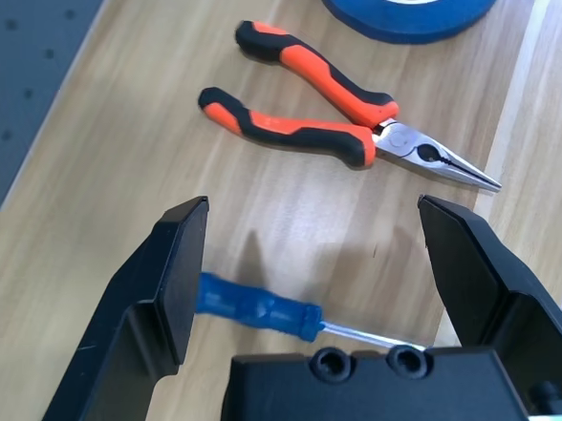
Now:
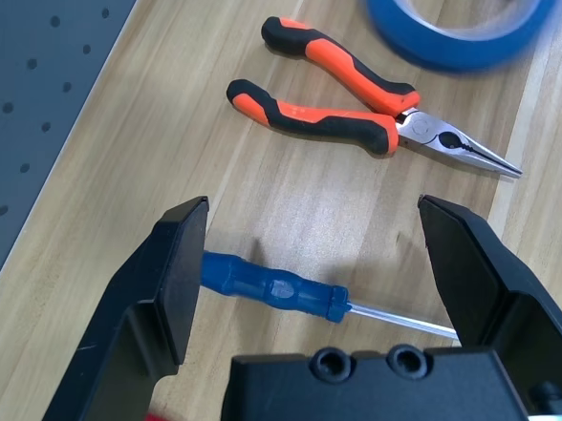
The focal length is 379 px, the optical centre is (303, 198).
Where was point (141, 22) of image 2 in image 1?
[110, 23]
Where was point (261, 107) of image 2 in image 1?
[234, 117]
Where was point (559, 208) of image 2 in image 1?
[539, 222]
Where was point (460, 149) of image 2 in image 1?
[438, 162]
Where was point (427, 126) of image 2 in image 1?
[405, 138]
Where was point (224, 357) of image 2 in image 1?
[196, 375]
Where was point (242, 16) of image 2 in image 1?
[215, 19]
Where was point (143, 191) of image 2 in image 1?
[112, 203]
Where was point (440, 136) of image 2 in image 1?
[418, 148]
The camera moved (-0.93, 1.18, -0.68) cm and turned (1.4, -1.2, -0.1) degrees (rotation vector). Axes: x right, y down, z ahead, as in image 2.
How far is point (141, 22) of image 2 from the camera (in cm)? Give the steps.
In image 1: (110, 23)
Lens distortion: small
Corrected for the turn = (110, 23) rotated by (-1.4, 1.2, 0.1) degrees = (122, 36)
Parallax in x = 122 − 141 = -19 px
Pixels from centre = 122 − 303 = -181 px
Depth = (focal length × move right − pixels from centre × move ahead) ÷ parallax = (379 × (-0.93) − (-181) × (-0.68)) ÷ (-19) = (-352.47 − 123.08) ÷ (-19) = -475.55 ÷ (-19) = 25.0 cm
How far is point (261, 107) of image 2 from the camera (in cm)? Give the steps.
In image 1: (234, 117)
Lens distortion: small
Corrected for the turn = (234, 117) rotated by (-1.4, 1.2, 0.1) degrees = (243, 127)
Parallax in y = 127 − 107 = 20 px
Pixels from centre = 127 − 198 = -71 px
Depth = (focal length × move down − pixels from centre × move ahead) ÷ parallax = (379 × 1.18 − (-71) × (-0.68)) ÷ 20 = (447.22 − 48.28) ÷ 20 = 398.94 ÷ 20 = 19.9 cm
